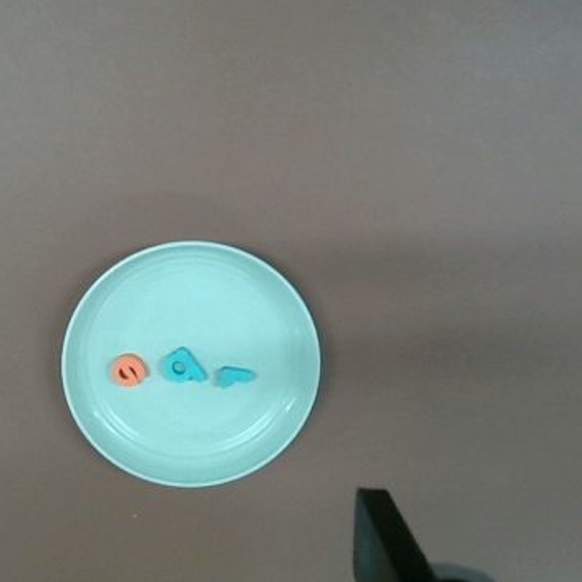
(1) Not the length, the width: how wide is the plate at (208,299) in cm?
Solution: 19.8 cm.
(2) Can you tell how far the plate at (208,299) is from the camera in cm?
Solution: 50.4 cm.
